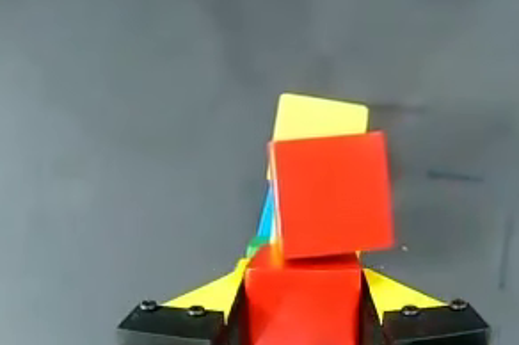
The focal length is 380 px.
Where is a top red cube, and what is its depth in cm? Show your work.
Location: (331, 178)
Opposite edges: (327, 138), (338, 253)
Apparent size = √((338 − 327)² + (253 − 138)²) = 116 px
Actual size ≈ 2.9 cm
Distance = focal length × actual size ÷ apparent size = 380 × 2.9 ÷ 116 = 9.5 cm
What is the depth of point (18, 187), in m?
0.203
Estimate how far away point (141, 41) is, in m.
0.213
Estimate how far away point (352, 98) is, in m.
0.215
